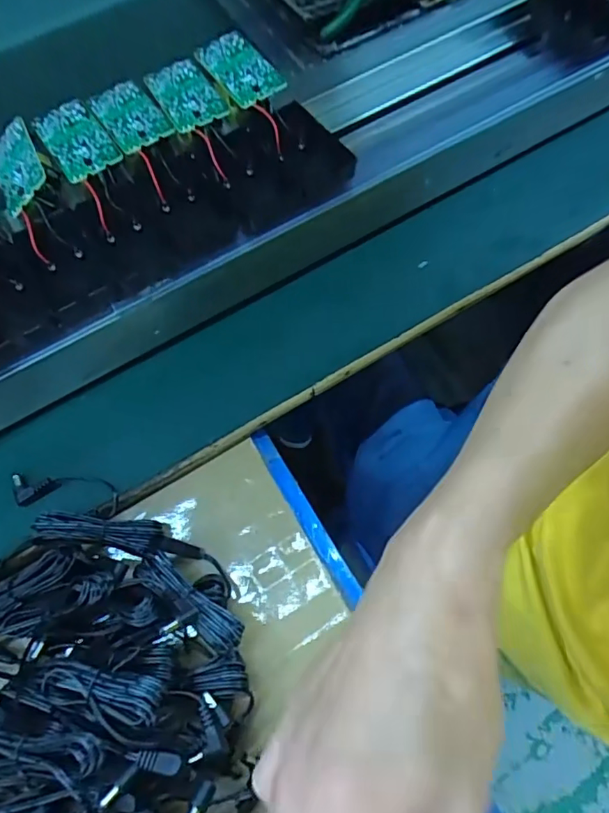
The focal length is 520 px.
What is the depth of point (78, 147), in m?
0.340
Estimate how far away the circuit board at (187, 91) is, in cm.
35.3
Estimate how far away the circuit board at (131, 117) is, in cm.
35.1
